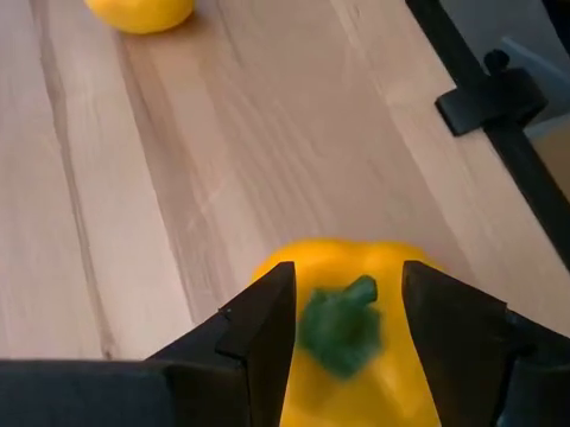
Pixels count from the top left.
depth check: the spot at pixel 202,39 beyond the black rail at 523,154? Answer in JSON.
Answer:
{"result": true}
Which is further into the scene, the spot at pixel 97,33 or the spot at pixel 57,305? Answer in JSON.
Answer:
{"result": "spot at pixel 97,33"}
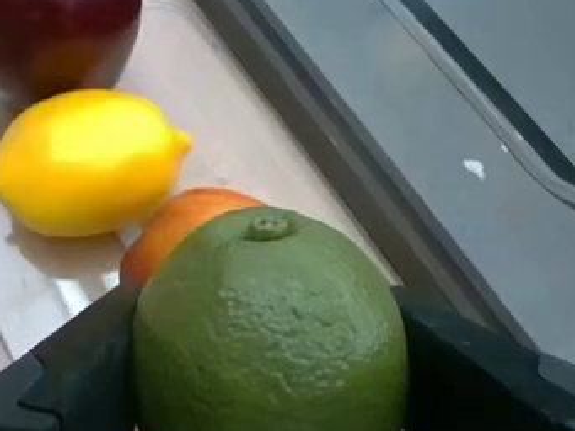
depth check: the spot at pixel 140,140 beyond the round green lime at 268,352? Answer in JSON.
Answer:
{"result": true}
Which is further into the scene, the spot at pixel 235,74 or the spot at pixel 471,388? Answer in JSON.
Answer:
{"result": "spot at pixel 235,74"}
